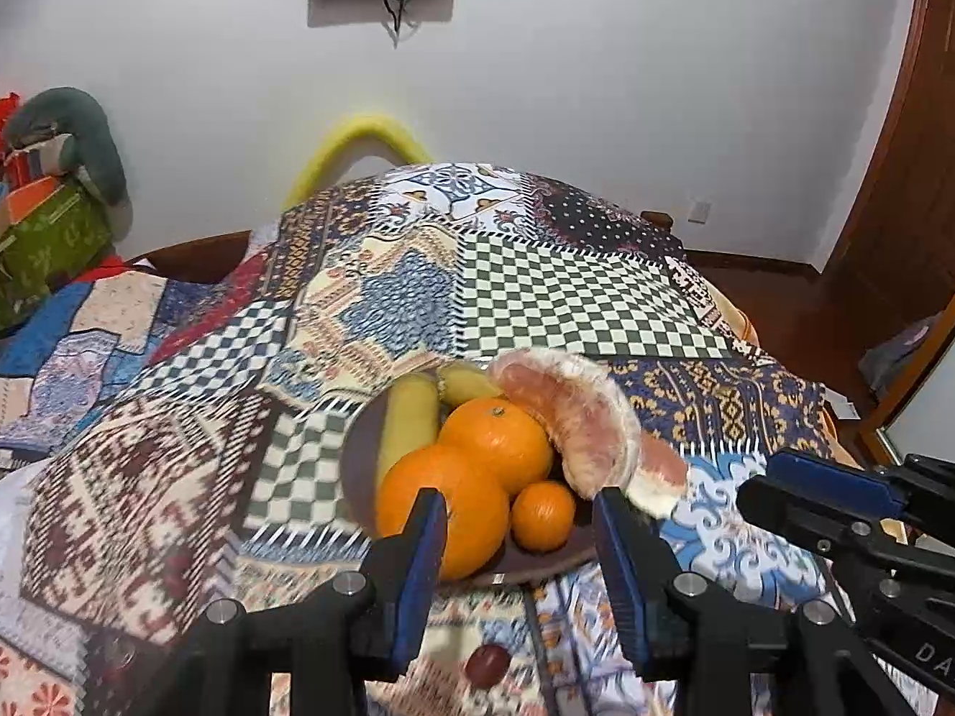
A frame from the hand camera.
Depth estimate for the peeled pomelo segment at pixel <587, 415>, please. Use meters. 0.230
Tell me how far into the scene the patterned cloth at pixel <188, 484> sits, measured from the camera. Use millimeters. 209
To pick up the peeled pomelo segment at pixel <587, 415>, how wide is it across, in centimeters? 4.5
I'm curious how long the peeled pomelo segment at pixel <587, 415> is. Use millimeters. 90
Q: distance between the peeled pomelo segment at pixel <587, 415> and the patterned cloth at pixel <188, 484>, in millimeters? 243
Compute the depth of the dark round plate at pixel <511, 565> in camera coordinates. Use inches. 8.4
